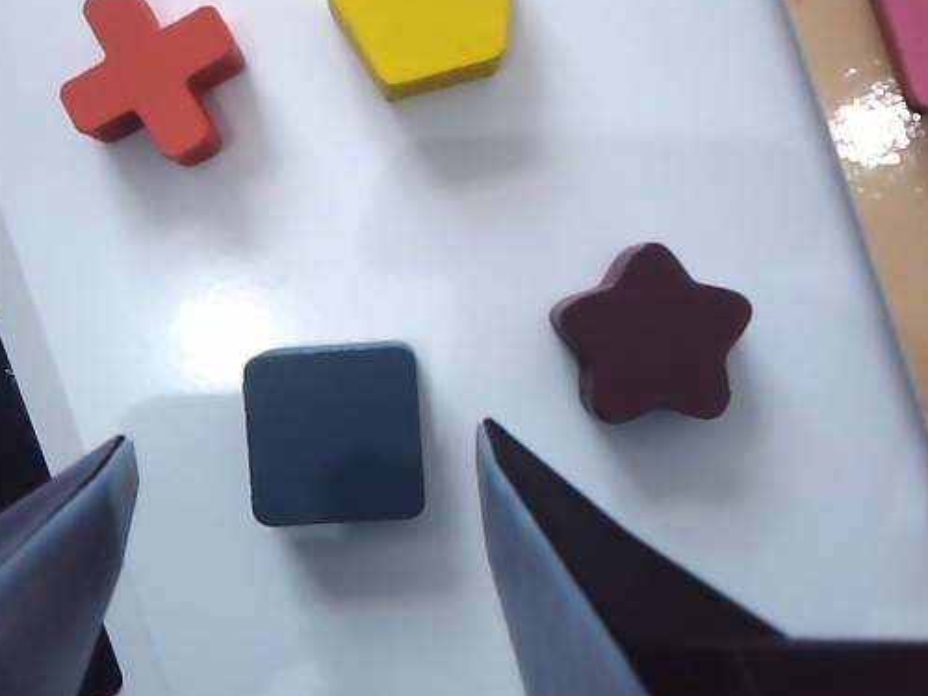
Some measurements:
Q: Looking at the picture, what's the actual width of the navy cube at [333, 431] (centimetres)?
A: Around 3.3 centimetres, I'd say.
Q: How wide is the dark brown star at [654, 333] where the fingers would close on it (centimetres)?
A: I'd estimate 3.3 centimetres.
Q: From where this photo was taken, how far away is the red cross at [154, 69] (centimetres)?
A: 16.0 centimetres from the camera.
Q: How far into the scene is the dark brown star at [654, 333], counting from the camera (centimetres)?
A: The depth is 15.6 centimetres.
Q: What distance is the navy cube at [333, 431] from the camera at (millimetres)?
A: 159 millimetres, roughly.
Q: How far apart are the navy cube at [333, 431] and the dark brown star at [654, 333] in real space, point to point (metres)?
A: I'd say 0.062 metres.
